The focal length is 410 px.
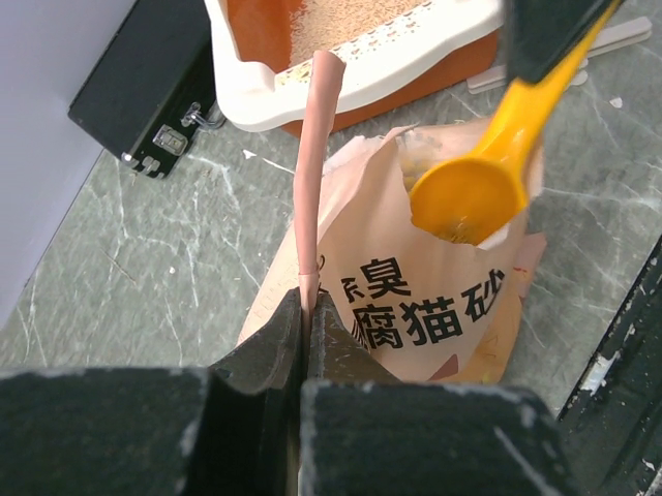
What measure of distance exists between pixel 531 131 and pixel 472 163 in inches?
1.15

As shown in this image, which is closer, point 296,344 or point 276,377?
point 276,377

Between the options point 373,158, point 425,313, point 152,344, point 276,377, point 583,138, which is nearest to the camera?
point 276,377

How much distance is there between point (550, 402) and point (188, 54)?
550 millimetres

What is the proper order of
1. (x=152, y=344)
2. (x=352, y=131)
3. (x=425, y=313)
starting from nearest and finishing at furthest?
(x=425, y=313)
(x=352, y=131)
(x=152, y=344)

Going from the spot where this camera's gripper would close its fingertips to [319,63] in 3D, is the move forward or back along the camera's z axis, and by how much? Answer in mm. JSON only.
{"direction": "back", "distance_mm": 47}

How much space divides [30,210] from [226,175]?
0.36m

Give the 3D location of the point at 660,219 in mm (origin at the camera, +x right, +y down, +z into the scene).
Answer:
(254, -24, 307)

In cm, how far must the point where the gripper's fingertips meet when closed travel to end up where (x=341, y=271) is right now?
1.8

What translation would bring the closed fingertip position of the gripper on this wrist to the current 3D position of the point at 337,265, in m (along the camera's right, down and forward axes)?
(0.009, -0.012, 0.008)

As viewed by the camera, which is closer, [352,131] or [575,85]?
[575,85]

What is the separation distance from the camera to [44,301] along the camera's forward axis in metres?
0.62

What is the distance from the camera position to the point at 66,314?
59.4 centimetres

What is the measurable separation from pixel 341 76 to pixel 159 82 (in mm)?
510

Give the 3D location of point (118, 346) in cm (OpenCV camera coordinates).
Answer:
(-27.8, 12.7, 52.9)

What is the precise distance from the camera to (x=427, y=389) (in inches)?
1.32

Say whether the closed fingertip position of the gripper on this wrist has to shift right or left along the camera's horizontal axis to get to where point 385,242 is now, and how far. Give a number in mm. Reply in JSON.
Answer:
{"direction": "right", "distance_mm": 28}

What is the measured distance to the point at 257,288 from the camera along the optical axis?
455 mm

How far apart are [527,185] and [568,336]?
179mm

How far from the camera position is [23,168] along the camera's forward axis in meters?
0.60

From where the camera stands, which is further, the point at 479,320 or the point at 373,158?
the point at 479,320

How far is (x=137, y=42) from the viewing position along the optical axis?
22.67 inches

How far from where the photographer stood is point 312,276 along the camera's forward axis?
127mm

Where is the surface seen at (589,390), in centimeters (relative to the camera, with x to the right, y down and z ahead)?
(19.4, 10.4, 29.9)

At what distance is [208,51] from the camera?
51.9 centimetres

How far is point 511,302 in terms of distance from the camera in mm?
298

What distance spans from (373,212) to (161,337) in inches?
16.85
